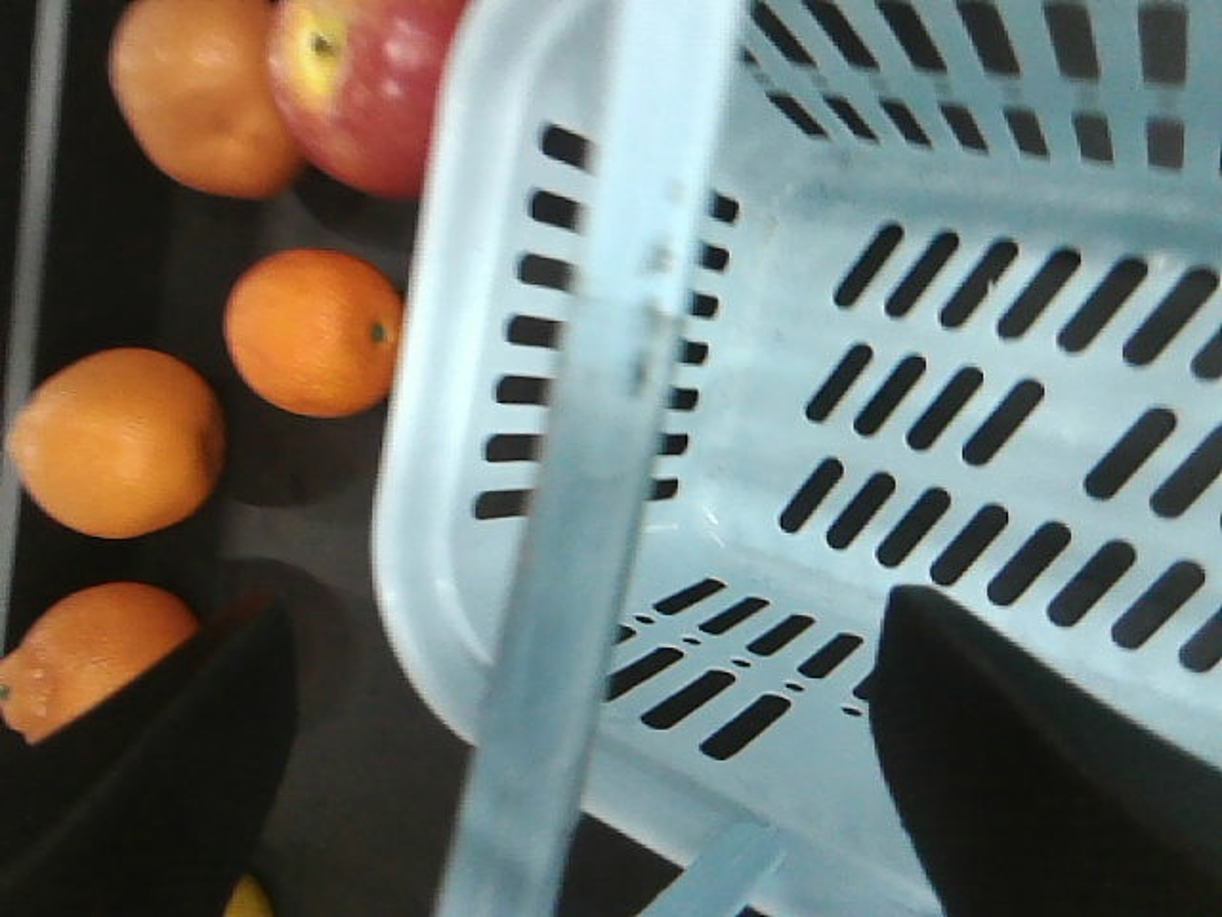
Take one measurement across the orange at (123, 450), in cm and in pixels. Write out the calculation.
Real span ≈ 8.7 cm
Edges: (79, 361), (162, 526)
Span in the image = √((162 - 79)² + (526 - 361)²) = 185 px
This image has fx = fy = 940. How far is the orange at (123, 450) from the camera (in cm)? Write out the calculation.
Distance = focal length × real span / span in the image = 940 × 8.7 / 185 = 44.2 cm
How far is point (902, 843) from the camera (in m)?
0.203
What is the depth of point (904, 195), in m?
0.307
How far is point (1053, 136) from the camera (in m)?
0.244
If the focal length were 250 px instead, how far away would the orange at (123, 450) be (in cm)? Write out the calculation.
Distance = focal length × real span / span in the image = 250 × 8.7 / 185 = 11.8 cm
